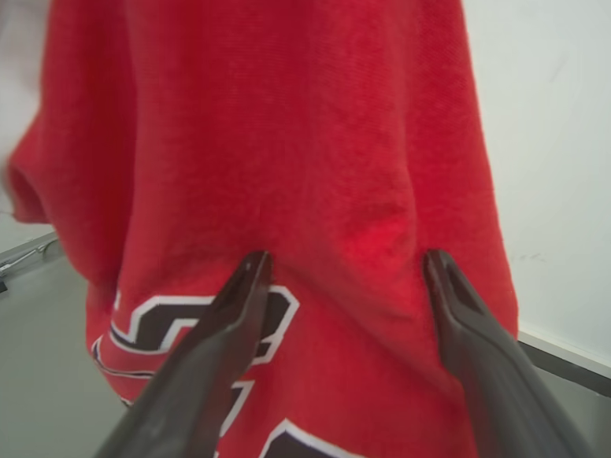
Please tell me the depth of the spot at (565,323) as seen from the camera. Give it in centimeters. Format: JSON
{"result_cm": 54.3}
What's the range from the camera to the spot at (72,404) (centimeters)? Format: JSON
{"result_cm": 61.6}
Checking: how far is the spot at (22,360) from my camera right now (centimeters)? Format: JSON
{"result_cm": 68.6}
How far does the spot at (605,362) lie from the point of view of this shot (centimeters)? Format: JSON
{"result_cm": 52.1}
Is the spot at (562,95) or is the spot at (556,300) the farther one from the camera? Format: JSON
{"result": "spot at (556,300)"}
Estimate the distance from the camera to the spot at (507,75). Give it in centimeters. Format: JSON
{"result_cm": 47.8}
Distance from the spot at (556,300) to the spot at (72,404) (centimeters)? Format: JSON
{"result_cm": 76.4}
